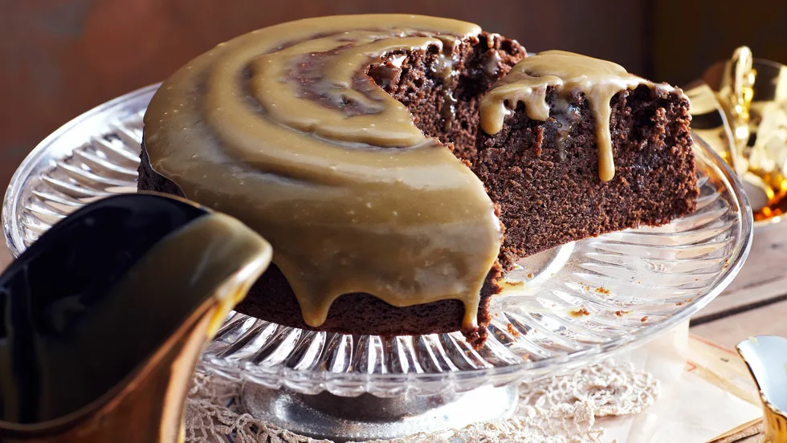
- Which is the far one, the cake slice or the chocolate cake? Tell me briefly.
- The cake slice lies farther out.
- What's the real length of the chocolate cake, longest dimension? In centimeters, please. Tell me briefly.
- around 23.0 centimetres
